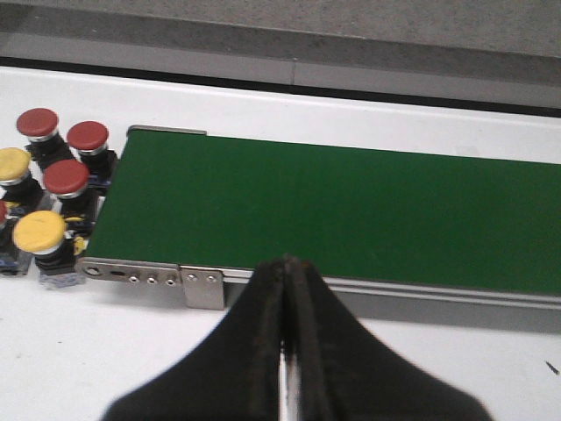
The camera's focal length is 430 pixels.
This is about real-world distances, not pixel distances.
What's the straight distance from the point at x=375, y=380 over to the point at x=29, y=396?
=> 364 millimetres
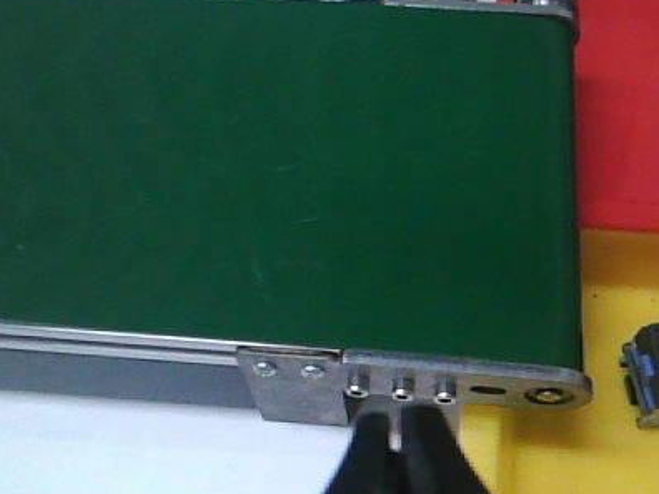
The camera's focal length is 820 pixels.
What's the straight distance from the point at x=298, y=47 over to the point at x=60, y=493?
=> 191 millimetres
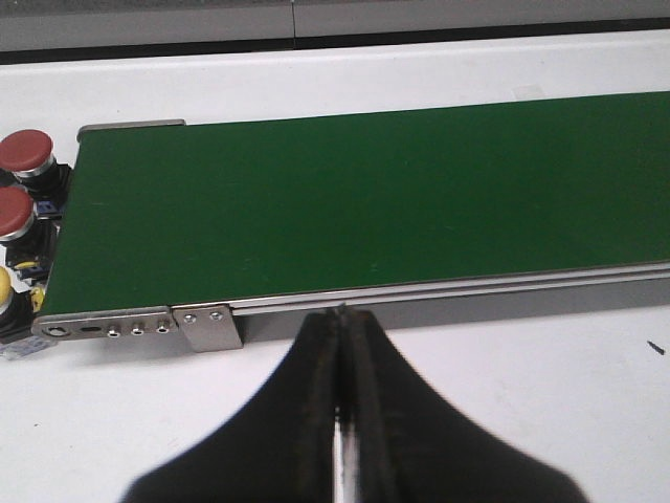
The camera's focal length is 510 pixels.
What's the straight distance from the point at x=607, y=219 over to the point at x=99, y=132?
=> 361 millimetres
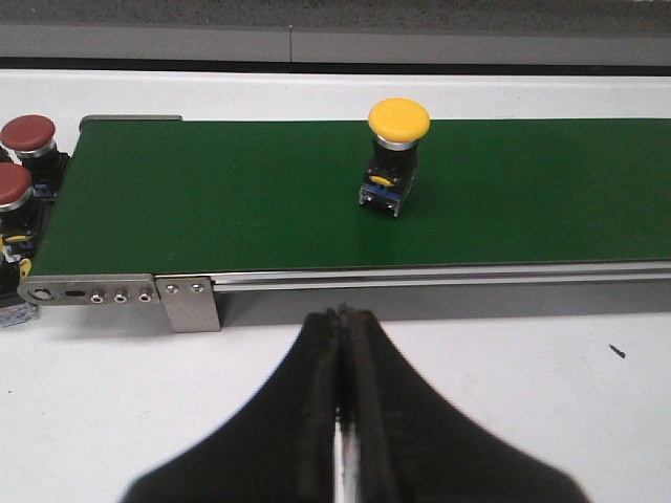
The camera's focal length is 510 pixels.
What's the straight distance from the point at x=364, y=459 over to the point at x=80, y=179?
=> 356 millimetres
